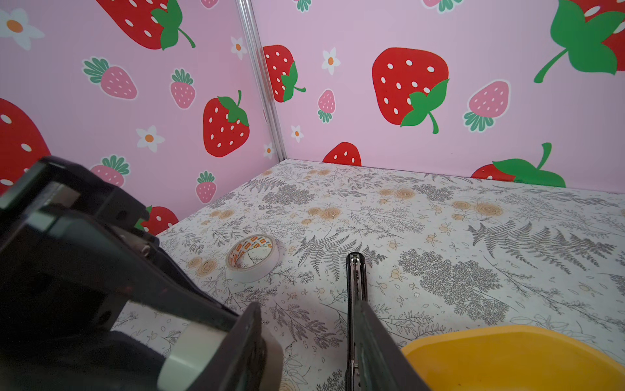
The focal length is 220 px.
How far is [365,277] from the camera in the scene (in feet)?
0.969

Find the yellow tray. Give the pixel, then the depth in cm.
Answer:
(507, 358), 17.9 cm

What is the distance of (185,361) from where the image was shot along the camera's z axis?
0.078 meters

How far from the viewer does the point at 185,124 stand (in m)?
0.635

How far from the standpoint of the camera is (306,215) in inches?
19.63

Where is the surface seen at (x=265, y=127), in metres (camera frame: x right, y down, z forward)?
(-0.169, -0.229, 0.853)

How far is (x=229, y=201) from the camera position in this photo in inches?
25.32

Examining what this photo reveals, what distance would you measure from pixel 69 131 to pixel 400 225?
707 millimetres

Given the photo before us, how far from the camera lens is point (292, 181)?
67.4cm

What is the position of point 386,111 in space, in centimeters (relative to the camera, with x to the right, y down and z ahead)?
(20.9, -19.8, 59.2)

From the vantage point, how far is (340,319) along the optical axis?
27.8cm

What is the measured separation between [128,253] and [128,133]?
60.6cm

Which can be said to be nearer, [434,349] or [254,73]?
[434,349]

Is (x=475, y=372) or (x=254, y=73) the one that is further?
(x=254, y=73)

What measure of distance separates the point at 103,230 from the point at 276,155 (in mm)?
842

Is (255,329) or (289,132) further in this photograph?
(289,132)

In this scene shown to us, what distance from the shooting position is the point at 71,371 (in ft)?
0.245

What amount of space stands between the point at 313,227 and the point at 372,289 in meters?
0.179
